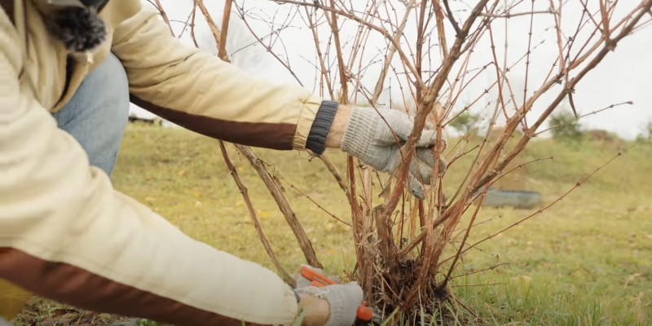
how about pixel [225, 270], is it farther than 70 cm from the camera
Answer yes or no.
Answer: Yes
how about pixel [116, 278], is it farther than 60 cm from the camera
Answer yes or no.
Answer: Yes
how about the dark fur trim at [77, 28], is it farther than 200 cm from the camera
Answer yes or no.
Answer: No
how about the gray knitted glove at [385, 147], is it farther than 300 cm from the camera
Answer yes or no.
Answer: No
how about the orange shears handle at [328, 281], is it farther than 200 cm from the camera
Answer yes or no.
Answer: No
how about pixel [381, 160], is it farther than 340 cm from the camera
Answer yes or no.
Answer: No
